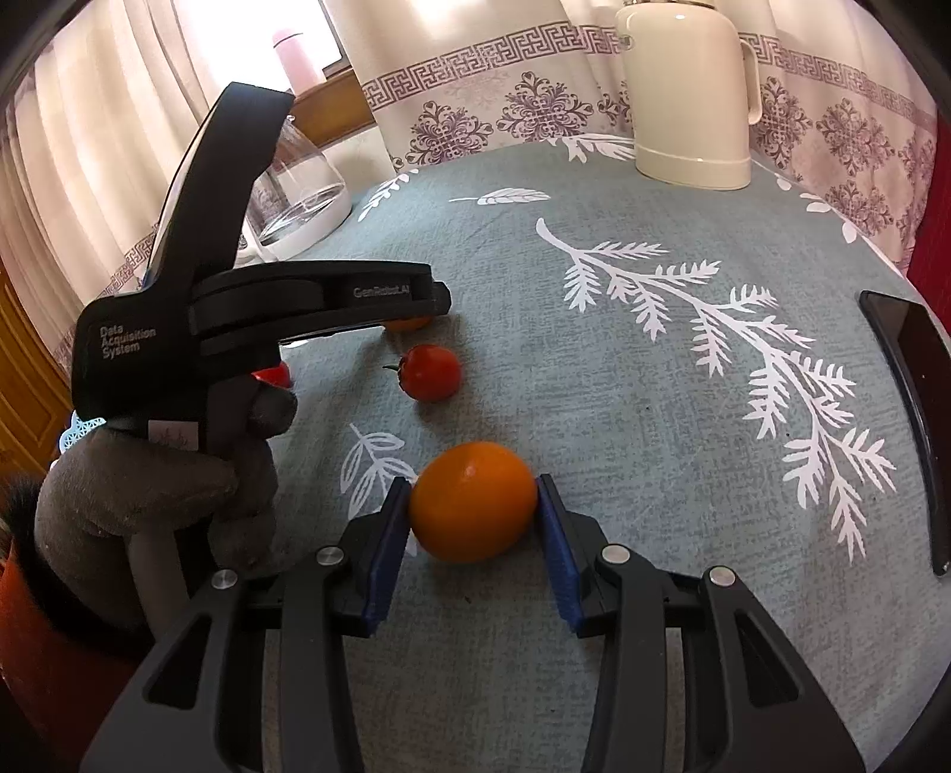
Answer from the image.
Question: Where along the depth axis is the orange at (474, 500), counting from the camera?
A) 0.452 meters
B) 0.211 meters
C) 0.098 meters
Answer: C) 0.098 meters

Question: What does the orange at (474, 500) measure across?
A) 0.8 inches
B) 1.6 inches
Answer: B) 1.6 inches

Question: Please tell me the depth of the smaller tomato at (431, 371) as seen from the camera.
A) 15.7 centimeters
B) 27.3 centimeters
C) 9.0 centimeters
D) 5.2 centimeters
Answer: A) 15.7 centimeters

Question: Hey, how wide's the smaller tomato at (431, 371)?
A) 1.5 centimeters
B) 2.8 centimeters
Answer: B) 2.8 centimeters

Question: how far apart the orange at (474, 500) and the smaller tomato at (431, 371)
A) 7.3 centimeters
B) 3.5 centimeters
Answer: A) 7.3 centimeters

